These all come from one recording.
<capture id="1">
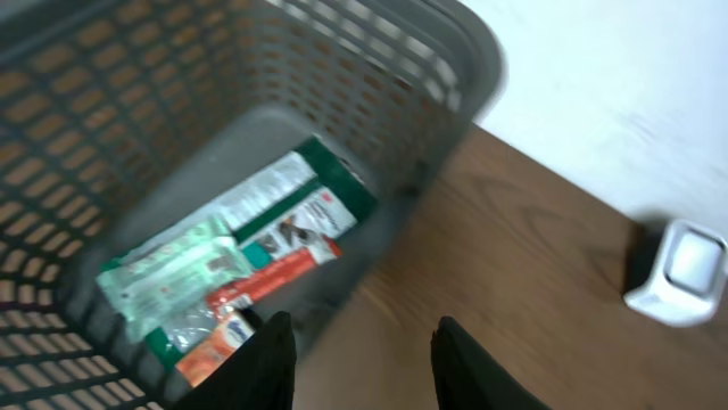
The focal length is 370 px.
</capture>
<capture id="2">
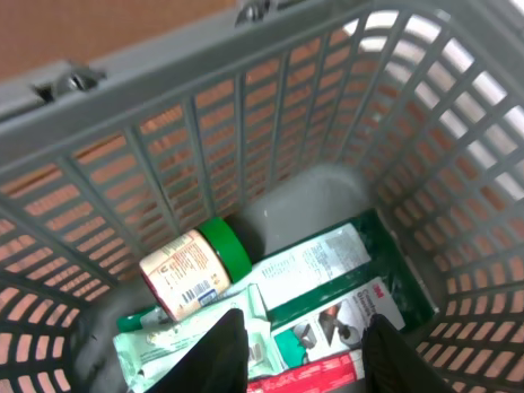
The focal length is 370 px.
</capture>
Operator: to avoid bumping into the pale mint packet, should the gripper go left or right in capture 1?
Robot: Right.
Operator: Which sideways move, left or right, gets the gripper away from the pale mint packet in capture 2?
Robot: Right.
